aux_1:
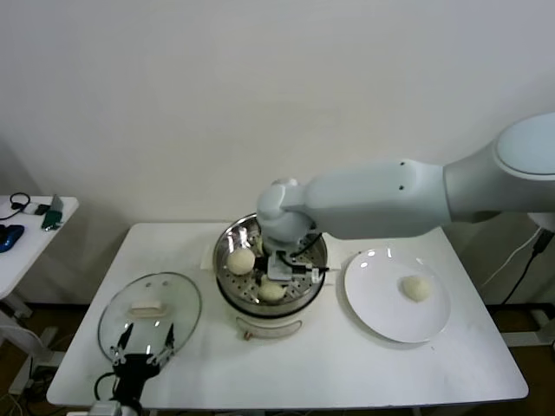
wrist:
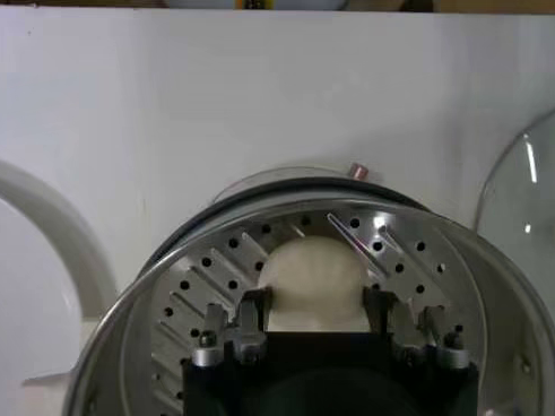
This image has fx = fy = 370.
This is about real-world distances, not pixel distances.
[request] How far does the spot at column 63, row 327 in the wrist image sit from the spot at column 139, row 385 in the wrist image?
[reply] Around 0.197 m.
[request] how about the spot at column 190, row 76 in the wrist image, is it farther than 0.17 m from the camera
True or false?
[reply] True.
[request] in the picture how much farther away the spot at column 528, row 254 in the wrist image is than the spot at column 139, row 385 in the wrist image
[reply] Around 0.166 m.
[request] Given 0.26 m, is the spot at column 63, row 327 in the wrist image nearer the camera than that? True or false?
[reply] False.
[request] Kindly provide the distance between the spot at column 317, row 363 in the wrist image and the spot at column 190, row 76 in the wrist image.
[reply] Around 0.308 m.
